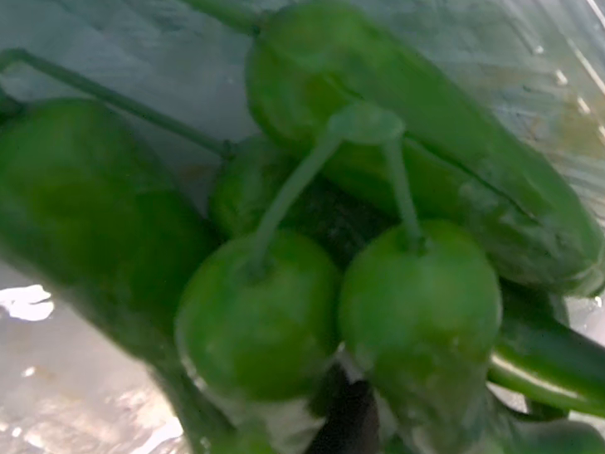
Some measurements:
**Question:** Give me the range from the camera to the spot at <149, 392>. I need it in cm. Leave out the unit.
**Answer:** 12.8

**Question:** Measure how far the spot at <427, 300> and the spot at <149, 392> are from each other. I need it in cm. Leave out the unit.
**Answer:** 6.9

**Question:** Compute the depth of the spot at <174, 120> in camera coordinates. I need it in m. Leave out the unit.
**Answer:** 0.110

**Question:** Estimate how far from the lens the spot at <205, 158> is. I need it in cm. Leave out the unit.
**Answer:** 11.4

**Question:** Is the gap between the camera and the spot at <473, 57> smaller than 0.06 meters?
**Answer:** nope

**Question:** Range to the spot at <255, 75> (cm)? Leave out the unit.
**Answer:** 8.7

